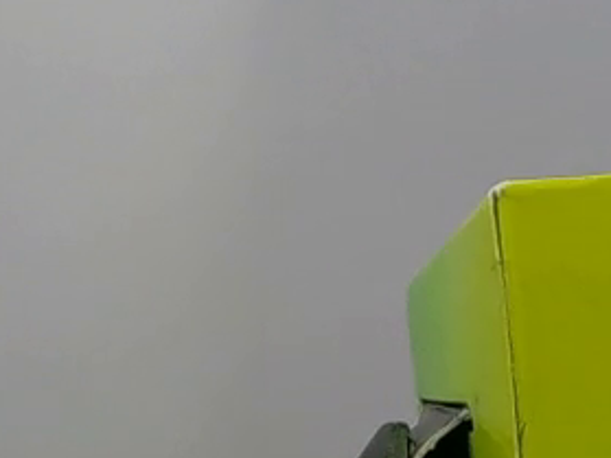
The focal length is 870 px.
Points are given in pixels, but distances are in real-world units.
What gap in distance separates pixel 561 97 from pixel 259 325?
25.9 cm

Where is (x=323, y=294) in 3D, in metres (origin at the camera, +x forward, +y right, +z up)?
(0.590, 0.013, -0.045)

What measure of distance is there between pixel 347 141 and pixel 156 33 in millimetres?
153

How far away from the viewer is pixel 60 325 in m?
0.612

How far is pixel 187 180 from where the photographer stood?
2.025ft

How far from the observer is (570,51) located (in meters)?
0.596

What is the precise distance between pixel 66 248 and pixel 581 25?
15.19 inches

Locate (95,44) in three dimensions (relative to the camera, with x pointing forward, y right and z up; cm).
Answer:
(64.3, -14.1, 12.4)

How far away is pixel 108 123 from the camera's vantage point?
63.7 centimetres

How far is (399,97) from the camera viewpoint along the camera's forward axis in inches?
23.87

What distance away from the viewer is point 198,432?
0.587 metres

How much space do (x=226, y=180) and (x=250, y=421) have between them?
164 millimetres

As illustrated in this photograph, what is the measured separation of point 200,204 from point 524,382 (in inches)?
20.50

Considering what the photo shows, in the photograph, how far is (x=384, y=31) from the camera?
2.021 feet

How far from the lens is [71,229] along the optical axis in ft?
2.052

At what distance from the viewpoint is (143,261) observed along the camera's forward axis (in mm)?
610

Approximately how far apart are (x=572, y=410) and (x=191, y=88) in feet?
1.823

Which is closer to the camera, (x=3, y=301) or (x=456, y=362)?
(x=456, y=362)

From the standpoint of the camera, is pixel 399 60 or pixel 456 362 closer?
pixel 456 362

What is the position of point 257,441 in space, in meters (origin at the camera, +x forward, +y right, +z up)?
(0.582, -0.032, -0.143)

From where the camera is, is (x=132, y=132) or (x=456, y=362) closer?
(x=456, y=362)
